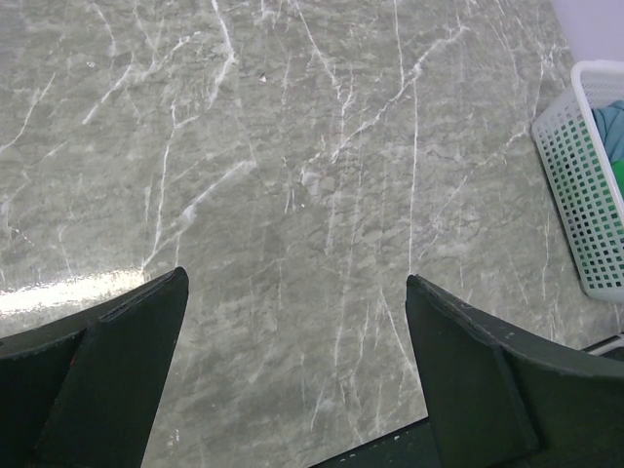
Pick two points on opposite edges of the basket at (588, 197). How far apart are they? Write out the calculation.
True size ~ 27.9 cm
Edges: (578, 63), (578, 268)
Apparent size = 268 - 63 = 205 px
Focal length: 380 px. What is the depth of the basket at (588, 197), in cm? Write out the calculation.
Depth = focal length * true size / apparent size = 380 * 27.9 / 205 = 51.7 cm
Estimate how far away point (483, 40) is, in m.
0.61
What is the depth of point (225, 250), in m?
0.38
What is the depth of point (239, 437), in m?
0.34
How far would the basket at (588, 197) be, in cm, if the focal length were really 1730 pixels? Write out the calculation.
Depth = focal length * true size / apparent size = 1730 * 27.9 / 205 = 235.4 cm
